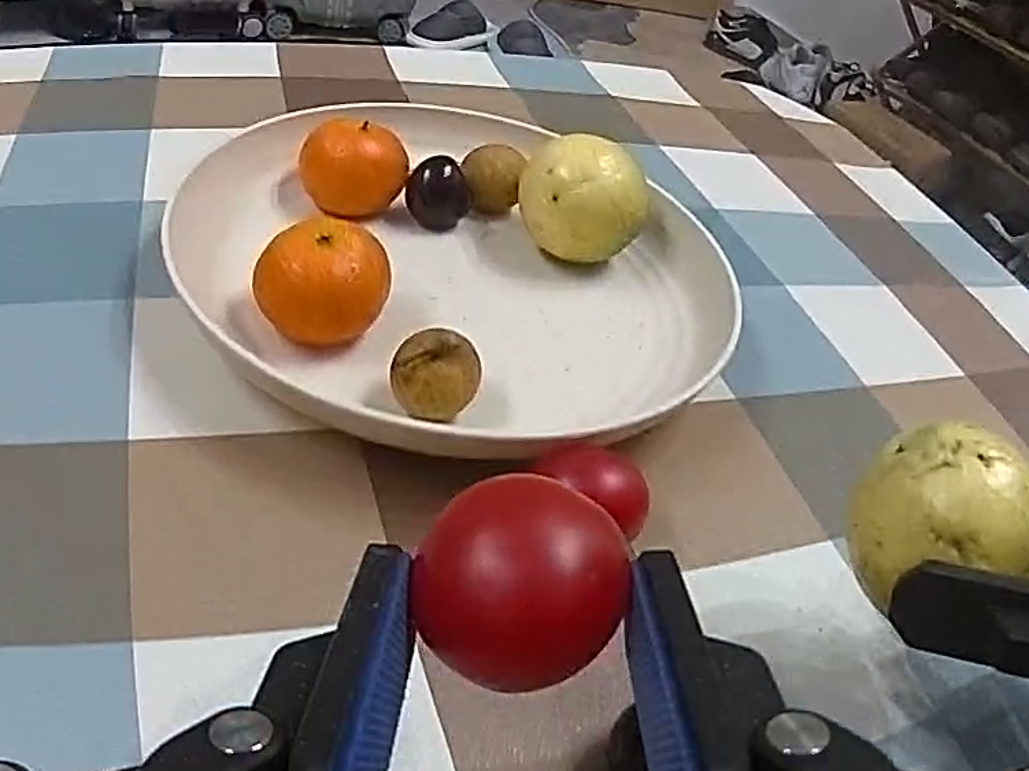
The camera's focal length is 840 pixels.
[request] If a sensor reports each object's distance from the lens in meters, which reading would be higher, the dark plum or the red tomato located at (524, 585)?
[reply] the dark plum
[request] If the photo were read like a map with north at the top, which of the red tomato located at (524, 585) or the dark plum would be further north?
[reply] the dark plum
